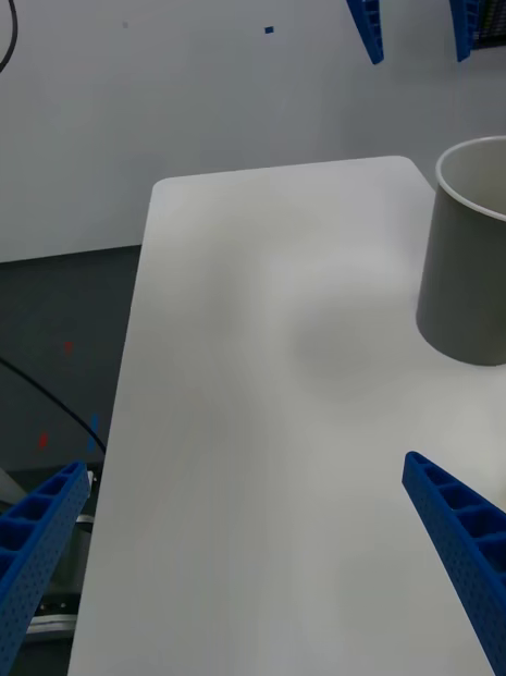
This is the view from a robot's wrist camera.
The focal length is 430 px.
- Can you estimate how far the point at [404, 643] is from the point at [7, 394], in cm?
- Approx. 152.6 cm.
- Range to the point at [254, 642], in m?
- Approx. 0.350 m.
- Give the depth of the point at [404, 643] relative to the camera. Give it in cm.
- Approx. 35.4 cm.
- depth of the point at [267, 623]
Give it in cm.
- Approx. 35.9 cm.
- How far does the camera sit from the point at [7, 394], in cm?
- Approx. 150.1 cm.
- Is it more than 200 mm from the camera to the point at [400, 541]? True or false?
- True.
